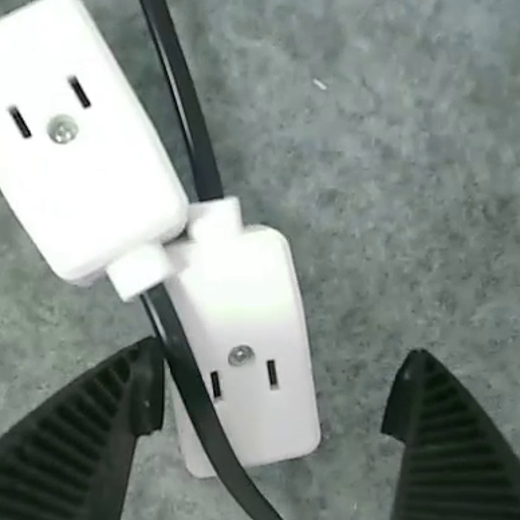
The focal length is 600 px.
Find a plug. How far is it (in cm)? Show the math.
Location: (233, 288)
Endpoints: (212, 201), (273, 462)
Size in the image = √((273 - 212)² + (462 - 201)²) = 268 px
Actual size ≈ 6.0 cm
Distance from the camera = focal length · actual size / size in the image = 600 · 6.0 / 268 = 13.4 cm
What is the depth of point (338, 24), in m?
0.132
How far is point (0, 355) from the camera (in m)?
0.136
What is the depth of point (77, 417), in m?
0.103
